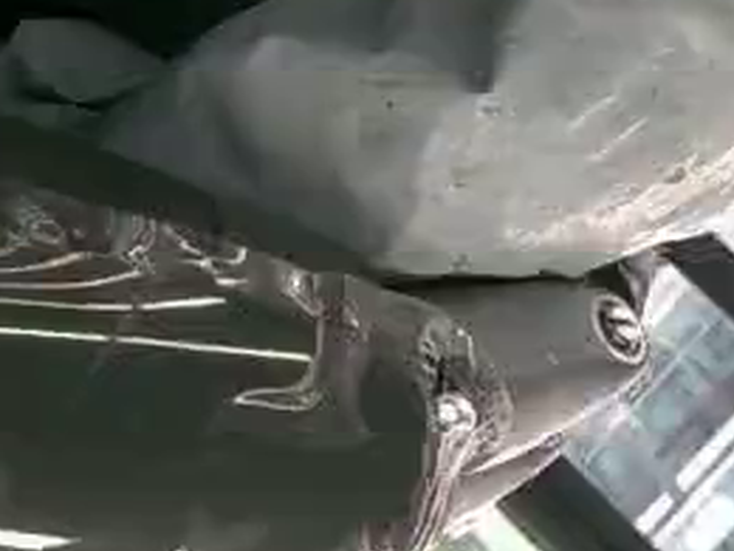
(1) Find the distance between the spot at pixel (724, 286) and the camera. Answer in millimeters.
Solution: 2658 millimeters
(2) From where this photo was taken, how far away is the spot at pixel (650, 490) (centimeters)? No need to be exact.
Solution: 269 centimeters
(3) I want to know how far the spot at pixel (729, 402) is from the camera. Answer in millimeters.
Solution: 2644 millimeters
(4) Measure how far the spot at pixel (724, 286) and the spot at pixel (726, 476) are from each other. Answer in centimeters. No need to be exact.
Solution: 41 centimeters
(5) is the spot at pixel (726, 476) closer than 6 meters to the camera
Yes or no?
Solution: Yes
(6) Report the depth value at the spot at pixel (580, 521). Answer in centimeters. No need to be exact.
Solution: 270 centimeters
